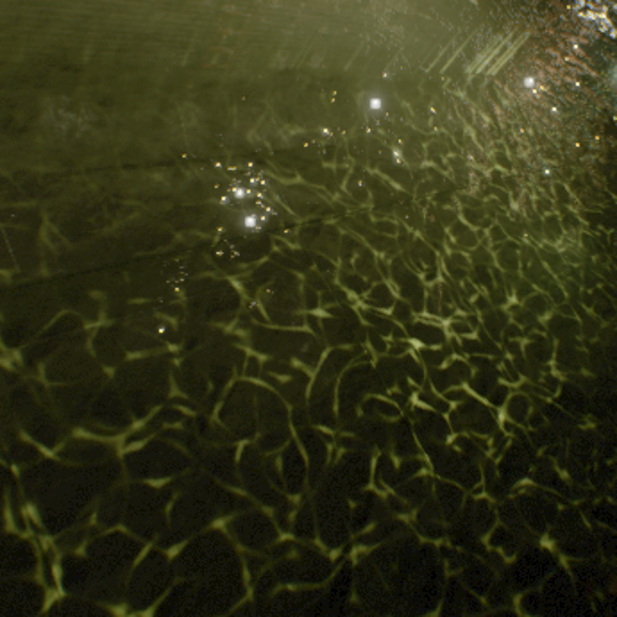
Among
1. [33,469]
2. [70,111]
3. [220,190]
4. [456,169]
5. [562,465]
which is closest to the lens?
[33,469]

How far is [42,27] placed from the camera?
21.6ft

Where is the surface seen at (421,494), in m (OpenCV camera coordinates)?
(1.55, 2.44, 7.75)

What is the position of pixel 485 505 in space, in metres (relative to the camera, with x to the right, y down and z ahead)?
(2.55, 2.75, 8.13)

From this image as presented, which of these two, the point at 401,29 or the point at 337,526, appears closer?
the point at 337,526

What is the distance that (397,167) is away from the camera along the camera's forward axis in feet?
35.0

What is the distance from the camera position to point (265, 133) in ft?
29.6

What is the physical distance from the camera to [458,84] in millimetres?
12148

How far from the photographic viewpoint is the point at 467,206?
1143 centimetres

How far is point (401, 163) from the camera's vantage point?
1075cm

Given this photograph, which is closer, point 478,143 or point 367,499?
point 367,499

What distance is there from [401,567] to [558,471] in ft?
11.0

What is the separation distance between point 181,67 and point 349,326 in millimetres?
4398

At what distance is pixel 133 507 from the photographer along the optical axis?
6.40 m

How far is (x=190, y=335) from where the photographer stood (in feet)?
24.7

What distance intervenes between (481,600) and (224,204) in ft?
20.3

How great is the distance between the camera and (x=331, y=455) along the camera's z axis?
763cm

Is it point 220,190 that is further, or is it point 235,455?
point 220,190

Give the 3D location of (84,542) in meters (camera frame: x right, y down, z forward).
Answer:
(-2.05, 2.17, 6.05)

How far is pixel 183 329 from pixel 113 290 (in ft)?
3.08

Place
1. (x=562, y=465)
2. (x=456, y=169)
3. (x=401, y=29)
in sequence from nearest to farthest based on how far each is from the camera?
(x=562, y=465) < (x=401, y=29) < (x=456, y=169)

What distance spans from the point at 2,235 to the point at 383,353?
5.03 m

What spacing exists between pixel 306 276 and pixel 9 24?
4655 mm
